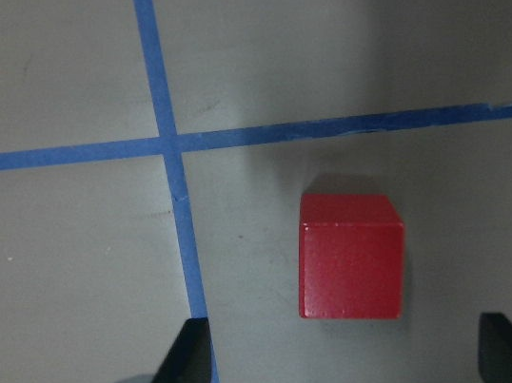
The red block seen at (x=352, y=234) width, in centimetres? 4.6
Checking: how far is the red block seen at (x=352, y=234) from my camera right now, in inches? 7.7
